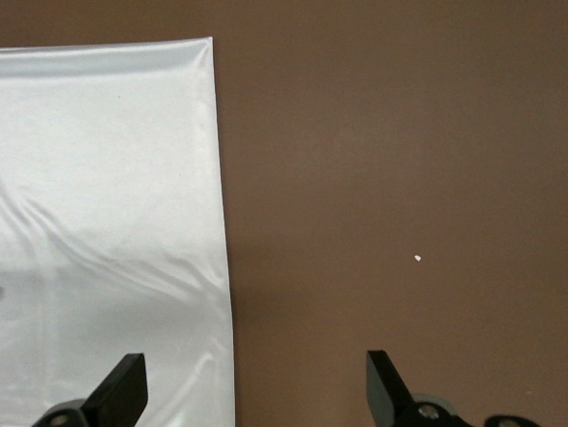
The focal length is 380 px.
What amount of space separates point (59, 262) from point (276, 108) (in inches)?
16.48

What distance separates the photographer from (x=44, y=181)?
579 mm

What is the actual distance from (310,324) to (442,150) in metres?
0.345

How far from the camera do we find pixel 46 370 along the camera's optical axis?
59.4 cm

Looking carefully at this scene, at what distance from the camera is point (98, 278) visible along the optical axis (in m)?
0.587

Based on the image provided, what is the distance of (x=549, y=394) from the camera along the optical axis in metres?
0.608

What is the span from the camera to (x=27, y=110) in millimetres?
573

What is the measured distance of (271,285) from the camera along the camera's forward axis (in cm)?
59.4

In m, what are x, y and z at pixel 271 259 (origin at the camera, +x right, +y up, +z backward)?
(-0.020, -0.072, -0.592)

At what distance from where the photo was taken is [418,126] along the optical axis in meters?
0.583

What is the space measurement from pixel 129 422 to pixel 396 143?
54.1cm

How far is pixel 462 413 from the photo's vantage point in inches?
23.93

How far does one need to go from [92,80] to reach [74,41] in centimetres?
6.6

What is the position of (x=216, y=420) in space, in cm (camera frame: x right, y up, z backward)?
(-11.1, -33.9, -60.0)

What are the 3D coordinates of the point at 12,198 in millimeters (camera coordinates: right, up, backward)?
(-426, 23, -579)

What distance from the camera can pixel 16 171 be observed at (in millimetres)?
577

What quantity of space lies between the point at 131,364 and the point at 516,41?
26.90 inches

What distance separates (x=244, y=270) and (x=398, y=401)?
0.491m
